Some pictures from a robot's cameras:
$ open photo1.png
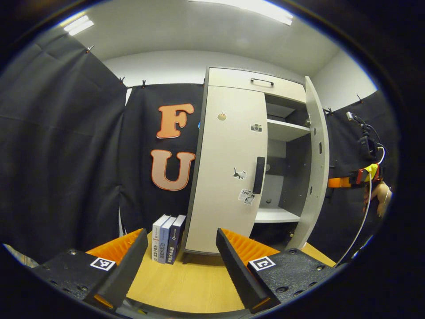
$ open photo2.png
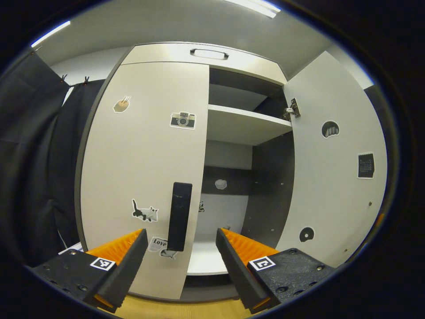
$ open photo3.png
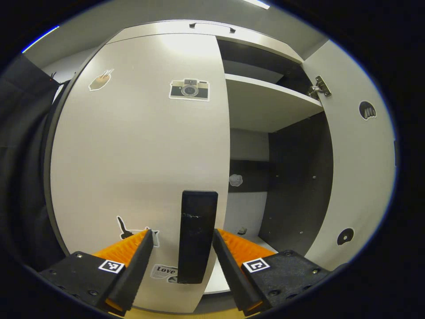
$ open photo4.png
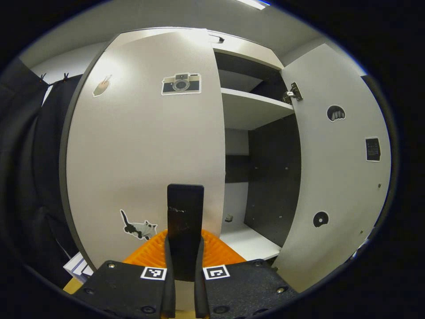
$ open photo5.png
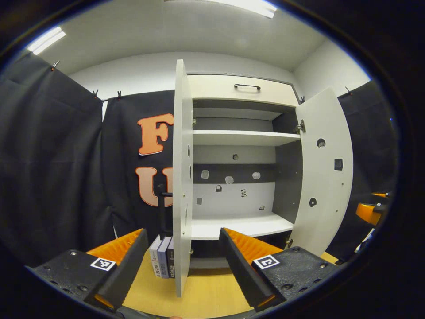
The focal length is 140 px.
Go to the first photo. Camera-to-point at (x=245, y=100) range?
It's 564 mm away.
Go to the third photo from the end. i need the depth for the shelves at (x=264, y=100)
About 255 mm.
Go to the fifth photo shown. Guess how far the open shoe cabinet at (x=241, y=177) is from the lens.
Maybe 377 mm.
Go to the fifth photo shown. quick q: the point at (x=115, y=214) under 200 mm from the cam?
No.
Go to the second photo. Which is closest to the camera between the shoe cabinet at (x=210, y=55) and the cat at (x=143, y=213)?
The cat, I think.
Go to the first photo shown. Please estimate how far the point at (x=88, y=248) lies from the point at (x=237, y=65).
Approximately 2467 mm.
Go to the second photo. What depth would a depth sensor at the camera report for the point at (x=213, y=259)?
347 mm from the camera.
